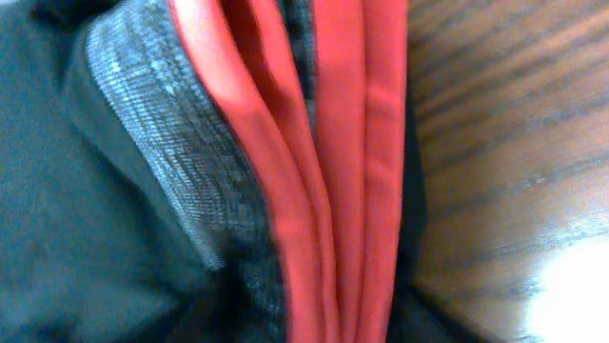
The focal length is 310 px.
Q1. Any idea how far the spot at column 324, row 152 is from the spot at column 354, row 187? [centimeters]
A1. Around 1.1 cm, point to point.

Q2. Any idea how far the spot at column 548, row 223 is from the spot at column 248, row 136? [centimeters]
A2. Around 7.6 cm, point to point.

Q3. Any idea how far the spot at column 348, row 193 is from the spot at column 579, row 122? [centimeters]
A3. Around 5.6 cm, point to point.

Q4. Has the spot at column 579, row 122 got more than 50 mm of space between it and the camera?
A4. Yes.

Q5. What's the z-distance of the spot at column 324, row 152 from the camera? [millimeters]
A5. About 73 mm.

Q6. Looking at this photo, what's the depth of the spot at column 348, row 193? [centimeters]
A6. Approximately 7.3 cm.

